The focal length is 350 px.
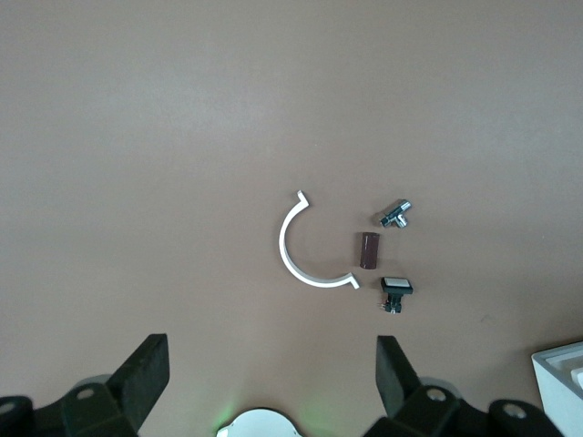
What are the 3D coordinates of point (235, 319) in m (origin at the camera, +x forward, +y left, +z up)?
(0.674, 0.113, -0.185)

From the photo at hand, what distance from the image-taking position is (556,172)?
594 mm

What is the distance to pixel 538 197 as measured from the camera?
23.73 inches

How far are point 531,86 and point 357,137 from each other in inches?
11.51

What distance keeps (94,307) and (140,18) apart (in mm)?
536

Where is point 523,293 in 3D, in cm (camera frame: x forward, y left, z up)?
(63.4, -41.5, -12.9)

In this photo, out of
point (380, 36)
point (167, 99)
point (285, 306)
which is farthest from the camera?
point (285, 306)

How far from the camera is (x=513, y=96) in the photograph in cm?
57.7

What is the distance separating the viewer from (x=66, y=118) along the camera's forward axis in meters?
0.625

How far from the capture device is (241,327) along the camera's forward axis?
677 millimetres

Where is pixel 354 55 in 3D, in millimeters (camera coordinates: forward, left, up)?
(579, -100, 276)

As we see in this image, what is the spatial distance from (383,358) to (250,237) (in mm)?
517

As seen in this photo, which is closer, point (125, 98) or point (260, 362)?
point (125, 98)

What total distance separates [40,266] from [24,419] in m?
0.718

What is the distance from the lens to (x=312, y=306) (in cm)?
66.1

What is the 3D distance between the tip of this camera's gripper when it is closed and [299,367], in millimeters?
566

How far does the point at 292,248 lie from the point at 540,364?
48.3 centimetres

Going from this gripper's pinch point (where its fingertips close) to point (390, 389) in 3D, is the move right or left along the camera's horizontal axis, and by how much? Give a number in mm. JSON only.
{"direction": "right", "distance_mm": 46}

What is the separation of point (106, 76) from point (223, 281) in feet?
1.366

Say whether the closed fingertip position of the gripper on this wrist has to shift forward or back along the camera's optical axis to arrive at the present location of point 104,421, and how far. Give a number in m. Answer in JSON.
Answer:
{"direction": "back", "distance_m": 0.077}

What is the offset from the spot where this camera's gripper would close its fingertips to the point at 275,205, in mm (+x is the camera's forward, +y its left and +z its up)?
(466, 23, 93)

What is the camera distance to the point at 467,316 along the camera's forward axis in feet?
2.126

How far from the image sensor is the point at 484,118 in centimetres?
58.5

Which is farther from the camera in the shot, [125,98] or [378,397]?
[378,397]

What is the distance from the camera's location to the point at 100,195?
64.6cm

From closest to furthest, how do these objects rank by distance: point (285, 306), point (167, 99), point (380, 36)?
point (380, 36) < point (167, 99) < point (285, 306)
